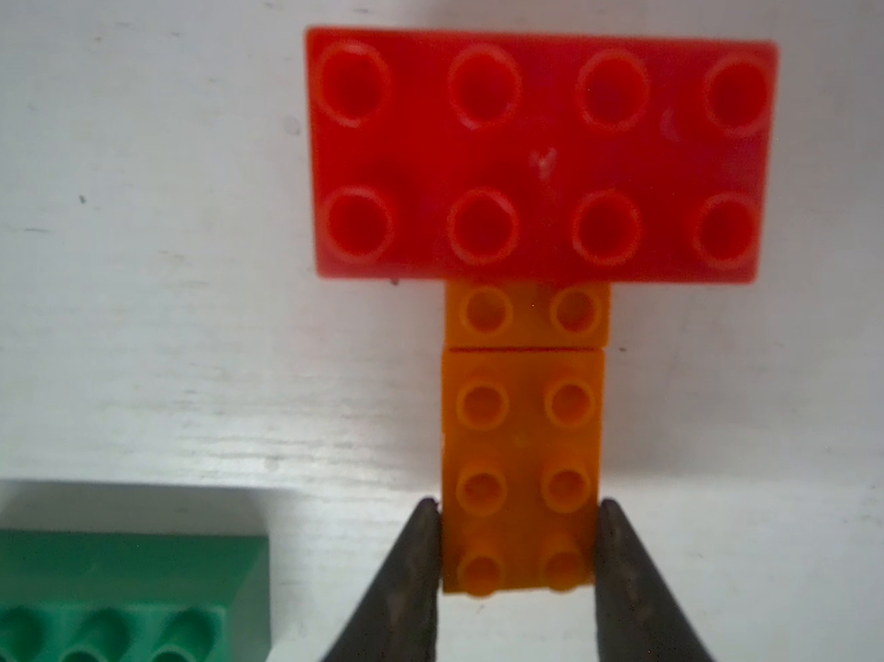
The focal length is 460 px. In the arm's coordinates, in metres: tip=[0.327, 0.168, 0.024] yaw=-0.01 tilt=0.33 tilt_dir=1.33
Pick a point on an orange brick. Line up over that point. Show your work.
Orange brick: at (521, 424)
Going straight down, the gripper lands at: (512, 524)
Error right in the image ~ 0.001 m
Error up in the image ~ 0.024 m
Image right, in the arm's axes = (cos(yaw), sin(yaw)) = (cos(-0.01), sin(-0.01)) = (1.000, -0.010)
Image up, in the arm's axes = (-sin(yaw), cos(yaw)) = (0.010, 1.000)
Move = error right * image right + error up * image up = 0.001 * (1.000, -0.010) + 0.024 * (0.010, 1.000) = (0.001, 0.024) m
Target = tip + move = (0.327, 0.168) + (0.001, 0.024) = (0.328, 0.192) m
Length of the move = sqrt(0.001**2 + 0.024**2) = 0.024 m
Lined up before the move (within 0.02 m)? 0.024 >= 0.02, so no
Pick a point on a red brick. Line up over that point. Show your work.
Red brick: at (542, 154)
Going straight down, the gripper lands at: (512, 524)
Error right in the image ~ 0.001 m
Error up in the image ~ 0.068 m
Image right, in the arm's axes = (cos(yaw), sin(yaw)) = (cos(-0.01), sin(-0.01)) = (1.000, -0.010)
Image up, in the arm's axes = (-sin(yaw), cos(yaw)) = (0.010, 1.000)
Move = error right * image right + error up * image up = 0.001 * (1.000, -0.010) + 0.068 * (0.010, 1.000) = (0.002, 0.068) m
Target = tip + move = (0.327, 0.168) + (0.002, 0.068) = (0.329, 0.236) m
Length of the move = sqrt(0.002**2 + 0.068**2) = 0.068 m
Lined up before the move (within 0.02 m)? 0.068 >= 0.02, so no
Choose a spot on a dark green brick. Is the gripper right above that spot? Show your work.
Dark green brick: at (79, 587)
Going straight down, the gripper lands at: (512, 524)
Error right in the image ~ -0.089 m
Error up in the image ~ -0.012 m
Image right, in the arm's axes = (cos(yaw), sin(yaw)) = (cos(-0.01), sin(-0.01)) = (1.000, -0.010)
Image up, in the arm's axes = (-sin(yaw), cos(yaw)) = (0.010, 1.000)
Move = error right * image right + error up * image up = -0.089 * (1.000, -0.010) + (-0.012) * (0.010, 1.000) = (-0.089, -0.011) m
Target = tip + move = (0.327, 0.168) + (-0.089, -0.011) = (0.238, 0.157) m
Length of the move = sqrt((-0.089)**2 + (-0.011)**2) = 0.090 m
Lined up (within 0.02 m)? 0.090 >= 0.02, so no
